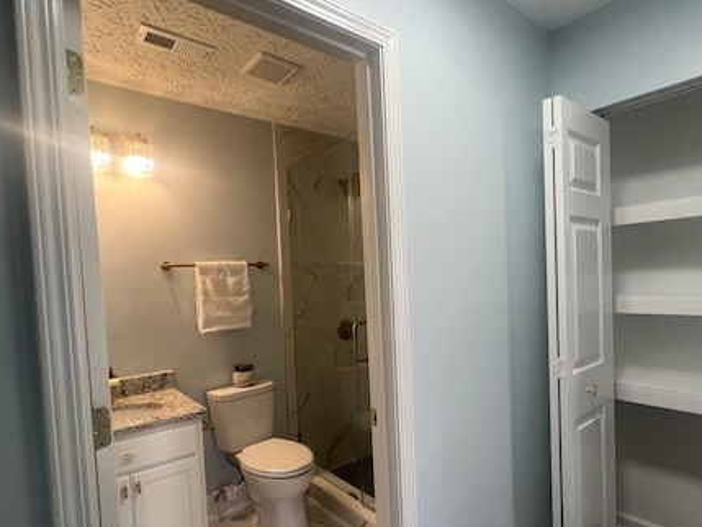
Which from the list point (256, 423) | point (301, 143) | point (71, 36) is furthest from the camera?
point (301, 143)

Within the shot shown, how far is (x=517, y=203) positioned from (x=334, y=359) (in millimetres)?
1639

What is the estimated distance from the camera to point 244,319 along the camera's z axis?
259cm

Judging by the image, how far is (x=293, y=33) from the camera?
118 centimetres

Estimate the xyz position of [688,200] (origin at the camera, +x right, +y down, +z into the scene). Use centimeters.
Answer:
(135, -25, 160)

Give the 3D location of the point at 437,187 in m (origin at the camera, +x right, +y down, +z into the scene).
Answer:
(0.29, -0.24, 1.37)

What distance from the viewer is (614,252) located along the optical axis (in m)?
2.06

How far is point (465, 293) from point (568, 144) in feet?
2.23

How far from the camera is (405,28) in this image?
1326 mm

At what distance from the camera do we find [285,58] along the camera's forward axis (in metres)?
1.90

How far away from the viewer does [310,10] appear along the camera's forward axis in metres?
1.12

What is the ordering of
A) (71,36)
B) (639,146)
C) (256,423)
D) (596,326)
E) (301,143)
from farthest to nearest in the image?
1. (301,143)
2. (256,423)
3. (639,146)
4. (596,326)
5. (71,36)

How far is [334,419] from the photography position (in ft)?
9.12

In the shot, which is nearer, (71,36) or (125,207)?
(71,36)

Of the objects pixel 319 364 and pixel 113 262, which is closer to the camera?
pixel 113 262

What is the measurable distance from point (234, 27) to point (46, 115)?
108 centimetres

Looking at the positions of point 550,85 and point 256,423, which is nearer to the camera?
point 550,85

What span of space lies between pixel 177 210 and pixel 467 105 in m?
1.73

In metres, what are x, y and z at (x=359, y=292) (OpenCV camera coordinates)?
(0.06, 0.19, 2.59)

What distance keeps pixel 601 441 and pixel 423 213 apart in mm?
1289

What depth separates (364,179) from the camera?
1.30 metres

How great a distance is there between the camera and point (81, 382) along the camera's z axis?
79 cm

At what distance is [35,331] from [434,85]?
4.11ft
